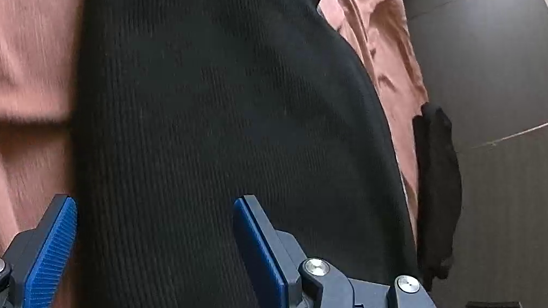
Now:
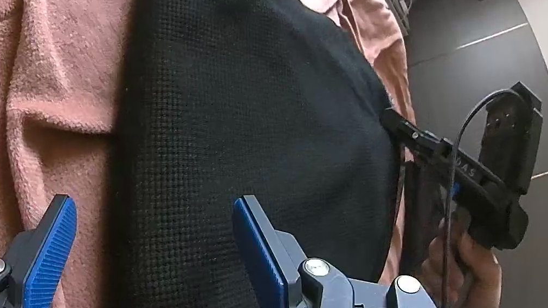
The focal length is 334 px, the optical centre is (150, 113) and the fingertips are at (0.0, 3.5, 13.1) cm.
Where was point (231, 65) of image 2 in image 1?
[195, 35]
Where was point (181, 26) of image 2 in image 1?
out of view
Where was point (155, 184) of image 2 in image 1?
[125, 170]
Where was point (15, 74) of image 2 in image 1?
out of view
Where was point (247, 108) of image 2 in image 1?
[219, 81]
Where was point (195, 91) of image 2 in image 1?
[159, 66]
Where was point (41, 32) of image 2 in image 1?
out of view
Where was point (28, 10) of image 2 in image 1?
out of view
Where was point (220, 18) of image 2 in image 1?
out of view
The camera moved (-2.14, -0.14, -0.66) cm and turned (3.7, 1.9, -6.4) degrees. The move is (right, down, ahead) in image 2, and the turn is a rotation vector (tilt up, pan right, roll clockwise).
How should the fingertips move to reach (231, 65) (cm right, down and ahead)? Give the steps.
Match in image 1: (195, 35)
Lens distortion: small
Corrected for the turn = (195, 35) rotated by (-3.7, -1.9, 6.4) degrees = (190, 62)
Disparity in x = 190 - 231 = -41 px
Pixels from centre = 190 - 150 = 40 px
Depth = (focal length * move right - pixels from centre * move ahead) / disparity = (334 * (-2.14) - 40 * (-0.66)) / (-41) = (-714.76 - (-26.4)) / (-41) = -688.36 / (-41) = 16.8 cm
Right of the camera ≈ 4.2 cm
Down from the camera ≈ -2.5 cm
From the fingertips = (right, down, depth) - fingertips = (4.2, -2.5, 16.8) - (0.0, 3.5, 13.1) = (4.2, -6.0, 3.7) cm
Would the fingertips close on that exact spot? no
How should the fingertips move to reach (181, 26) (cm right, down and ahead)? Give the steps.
Match in image 1: out of view, so can't triangulate
Depth by eye ≈ 15.3 cm
Right of the camera = (x - centre x) * depth / focal length = (181 - 150) * 15.3 / 334 = 1.4 cm
Down from the camera = (y - centre y) * depth / focal length = (26 - 113) * 15.3 / 334 = -4.0 cm
From the fingertips = (right, down, depth) - fingertips = (1.4, -4.0, 15.3) - (0.0, 3.5, 13.1) = (1.4, -7.5, 2.2) cm
Would the fingertips close on that exact spot? no
